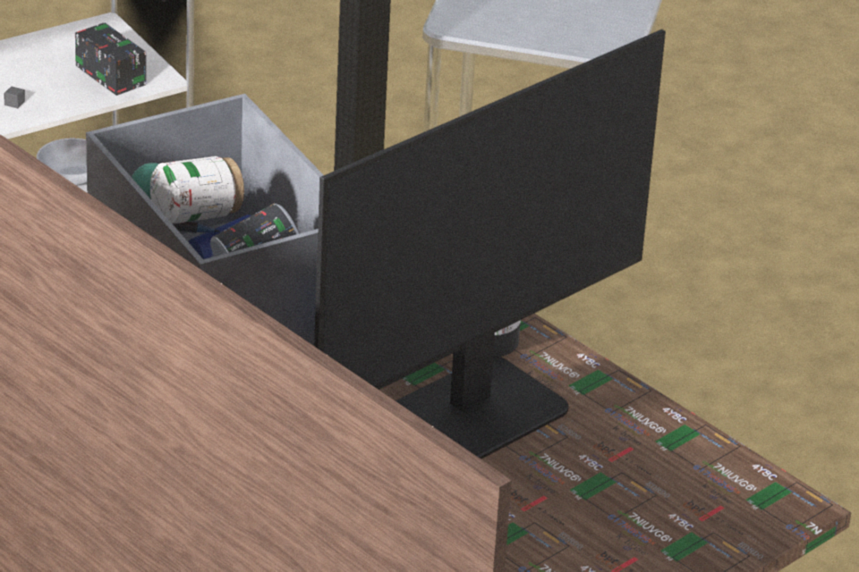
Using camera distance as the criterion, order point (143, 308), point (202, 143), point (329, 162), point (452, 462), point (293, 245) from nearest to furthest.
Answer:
point (452, 462), point (143, 308), point (293, 245), point (202, 143), point (329, 162)

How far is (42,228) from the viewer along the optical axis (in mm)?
4148

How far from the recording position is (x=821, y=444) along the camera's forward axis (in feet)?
19.42

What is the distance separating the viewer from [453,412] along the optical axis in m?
4.38

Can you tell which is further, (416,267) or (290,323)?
(290,323)

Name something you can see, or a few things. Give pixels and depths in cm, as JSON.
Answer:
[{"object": "jar", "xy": [197, 189], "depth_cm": 444.1}]

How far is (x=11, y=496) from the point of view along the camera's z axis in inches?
176.84

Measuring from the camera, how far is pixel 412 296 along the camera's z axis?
416.9 cm

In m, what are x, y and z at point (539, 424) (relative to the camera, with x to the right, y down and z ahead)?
(0.154, 0.195, 4.371)

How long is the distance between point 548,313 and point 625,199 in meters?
1.84

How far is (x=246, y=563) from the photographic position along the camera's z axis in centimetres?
407.6

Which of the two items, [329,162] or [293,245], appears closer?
[293,245]

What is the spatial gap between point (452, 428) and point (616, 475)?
0.787 ft

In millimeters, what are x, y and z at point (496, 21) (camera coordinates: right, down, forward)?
(134, -534, 6272)

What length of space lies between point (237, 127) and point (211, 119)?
5.1 cm

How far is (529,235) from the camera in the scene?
14.066 ft

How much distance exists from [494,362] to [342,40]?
64.12 inches

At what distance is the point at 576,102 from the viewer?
4222 millimetres
